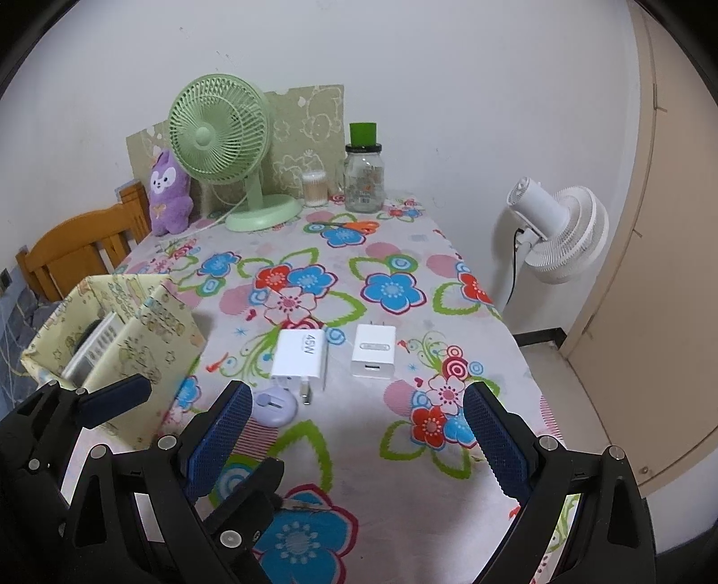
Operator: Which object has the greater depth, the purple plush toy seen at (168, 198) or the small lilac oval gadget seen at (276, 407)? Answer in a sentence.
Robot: It's the purple plush toy.
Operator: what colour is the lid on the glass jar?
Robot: The jar's lid is green.
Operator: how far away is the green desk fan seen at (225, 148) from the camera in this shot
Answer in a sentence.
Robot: That's 36.2 centimeters.
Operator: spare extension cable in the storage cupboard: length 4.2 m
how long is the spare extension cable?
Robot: 4.2 m
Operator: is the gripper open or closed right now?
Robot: open
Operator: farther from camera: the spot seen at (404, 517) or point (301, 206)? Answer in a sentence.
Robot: That would be point (301, 206).
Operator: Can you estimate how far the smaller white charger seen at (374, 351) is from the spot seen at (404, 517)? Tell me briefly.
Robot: Around 14.3 centimeters, point to point.
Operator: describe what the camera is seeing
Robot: A robot gripper faces a table with a floral cloth holding chargers, a fabric-look box, a plush toy, a desk fan and a glass jar, with another fan off to the right.
